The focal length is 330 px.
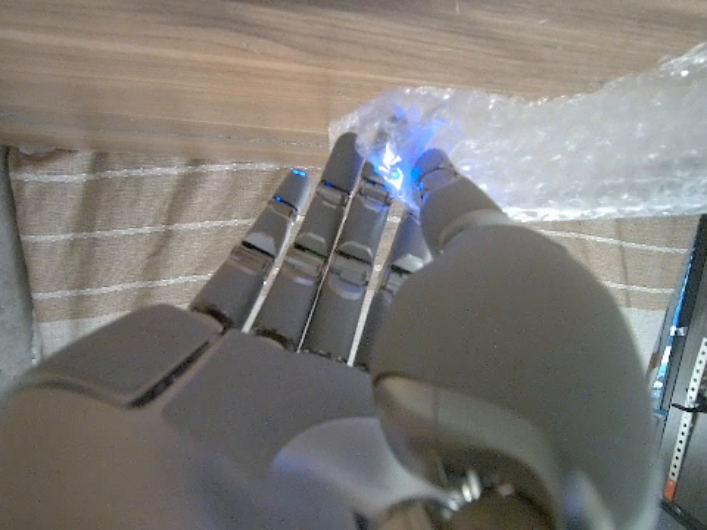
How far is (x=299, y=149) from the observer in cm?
50.1

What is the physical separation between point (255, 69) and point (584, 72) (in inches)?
7.86

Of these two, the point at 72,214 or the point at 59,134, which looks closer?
the point at 59,134

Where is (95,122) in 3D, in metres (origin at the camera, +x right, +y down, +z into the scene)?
(-0.309, -0.156, 0.391)

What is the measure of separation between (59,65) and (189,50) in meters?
0.106

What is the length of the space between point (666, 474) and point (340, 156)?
2.615 metres

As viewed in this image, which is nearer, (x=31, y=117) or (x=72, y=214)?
(x=31, y=117)

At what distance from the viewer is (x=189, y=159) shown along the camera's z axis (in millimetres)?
677

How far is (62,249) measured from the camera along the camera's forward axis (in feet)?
2.166

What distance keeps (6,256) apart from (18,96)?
1.729 feet

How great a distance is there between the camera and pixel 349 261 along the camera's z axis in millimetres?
116

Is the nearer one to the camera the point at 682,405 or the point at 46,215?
the point at 46,215

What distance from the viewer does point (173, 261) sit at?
0.705 metres

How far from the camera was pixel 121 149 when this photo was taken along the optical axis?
0.590m

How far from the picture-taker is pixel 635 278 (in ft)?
3.038

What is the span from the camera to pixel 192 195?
0.689m

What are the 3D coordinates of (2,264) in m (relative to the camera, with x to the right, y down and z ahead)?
(-0.686, -0.001, 0.628)
